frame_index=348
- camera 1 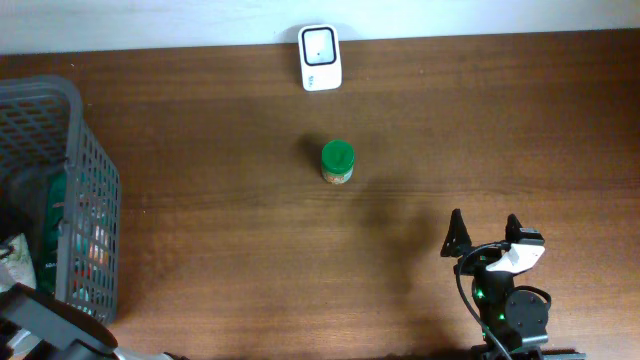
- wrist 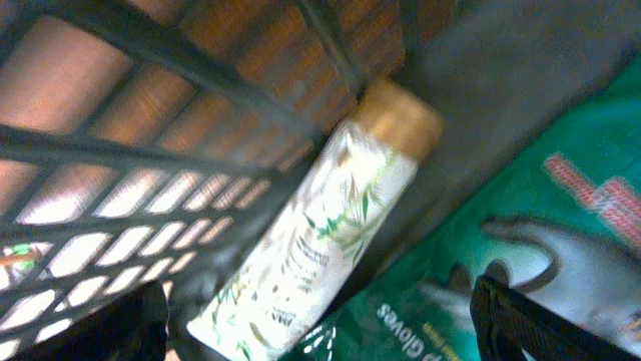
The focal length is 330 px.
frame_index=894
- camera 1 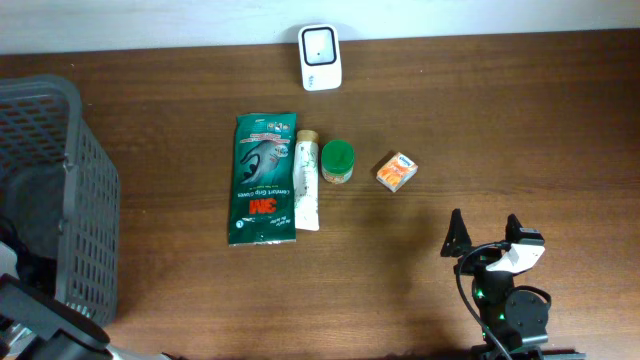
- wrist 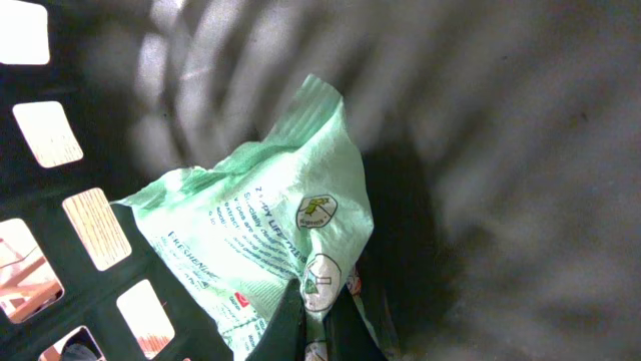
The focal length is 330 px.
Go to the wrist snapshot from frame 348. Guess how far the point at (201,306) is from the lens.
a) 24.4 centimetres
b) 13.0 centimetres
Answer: a) 24.4 centimetres
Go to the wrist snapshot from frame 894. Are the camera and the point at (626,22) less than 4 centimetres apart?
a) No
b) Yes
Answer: a) No
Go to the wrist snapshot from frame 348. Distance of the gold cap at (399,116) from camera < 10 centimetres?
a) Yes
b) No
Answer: b) No
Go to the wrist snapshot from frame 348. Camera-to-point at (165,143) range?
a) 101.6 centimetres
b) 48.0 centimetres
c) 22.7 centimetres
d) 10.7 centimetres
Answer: d) 10.7 centimetres
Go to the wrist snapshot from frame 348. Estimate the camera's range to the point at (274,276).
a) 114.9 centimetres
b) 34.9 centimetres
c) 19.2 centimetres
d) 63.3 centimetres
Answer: c) 19.2 centimetres
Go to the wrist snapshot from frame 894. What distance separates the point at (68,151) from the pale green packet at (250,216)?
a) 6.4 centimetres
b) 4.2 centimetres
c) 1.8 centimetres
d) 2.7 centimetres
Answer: a) 6.4 centimetres
